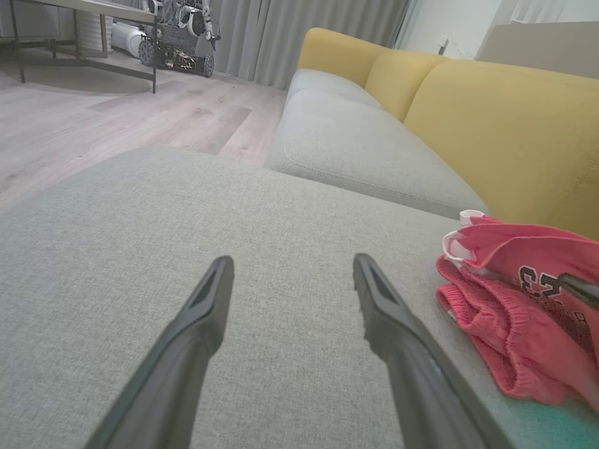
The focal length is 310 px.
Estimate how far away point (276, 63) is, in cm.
338.3
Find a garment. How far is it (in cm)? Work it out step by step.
Position in the image: (522, 312)
Edges: (527, 398), (581, 235)
Apparent size = sqrt((581 - 527)**2 + (398 - 235)**2) = 172 px
Actual size ~ 12.6 cm
Depth = focal length * actual size / apparent size = 310 * 12.6 / 172 = 22.7 cm
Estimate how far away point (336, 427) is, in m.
0.191
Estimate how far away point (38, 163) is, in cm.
101.3
